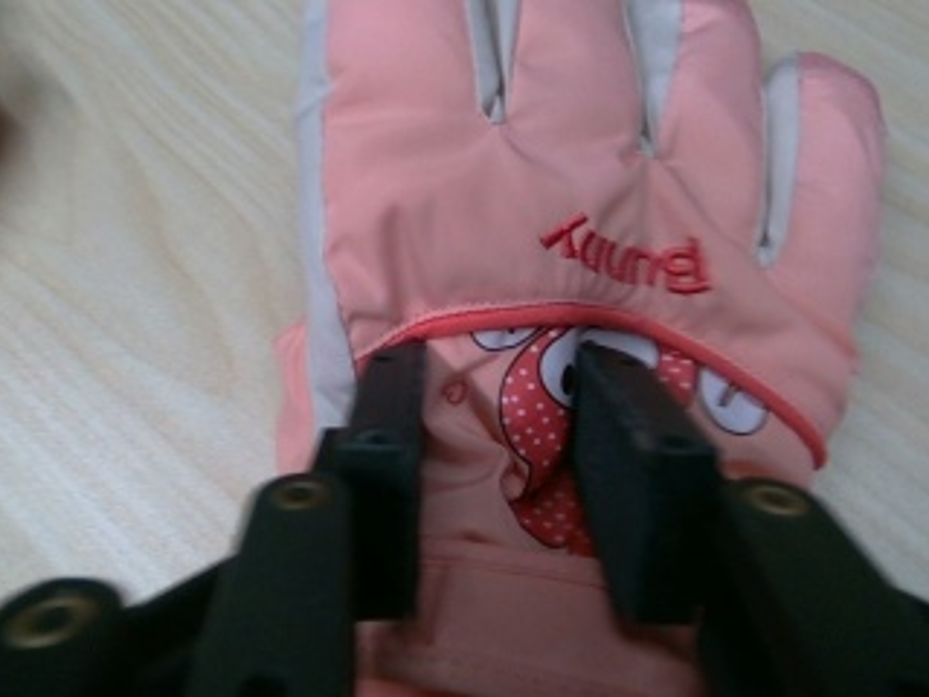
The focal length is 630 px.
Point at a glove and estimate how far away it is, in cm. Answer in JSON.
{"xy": [573, 187], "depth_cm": 9.5}
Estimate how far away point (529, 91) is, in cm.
9.8
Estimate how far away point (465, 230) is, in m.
0.10
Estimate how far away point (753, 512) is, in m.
0.07
